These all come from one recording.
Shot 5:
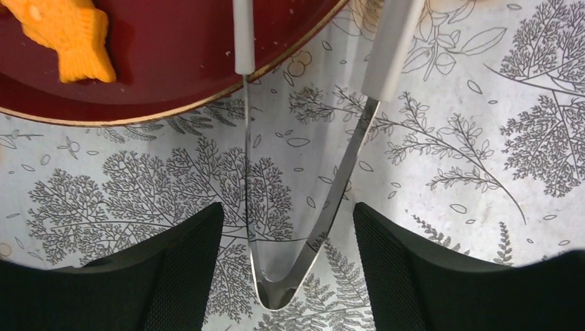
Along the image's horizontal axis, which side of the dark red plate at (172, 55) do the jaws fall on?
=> right
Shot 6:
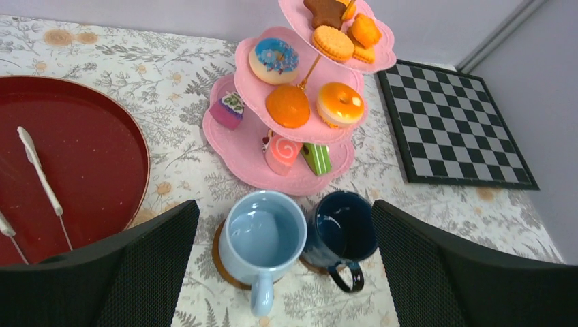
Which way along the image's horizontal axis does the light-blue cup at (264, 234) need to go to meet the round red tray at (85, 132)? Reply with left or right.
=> left
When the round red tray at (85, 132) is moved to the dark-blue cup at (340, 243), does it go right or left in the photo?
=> right
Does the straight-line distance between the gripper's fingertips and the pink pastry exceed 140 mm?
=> yes
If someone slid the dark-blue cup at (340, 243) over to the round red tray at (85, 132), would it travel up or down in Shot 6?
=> up
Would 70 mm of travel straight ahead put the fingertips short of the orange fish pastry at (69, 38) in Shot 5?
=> no
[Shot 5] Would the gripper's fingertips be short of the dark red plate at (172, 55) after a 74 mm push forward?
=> no
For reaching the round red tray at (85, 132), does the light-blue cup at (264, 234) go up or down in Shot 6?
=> up
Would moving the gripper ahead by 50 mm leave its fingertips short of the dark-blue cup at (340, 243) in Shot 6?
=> yes
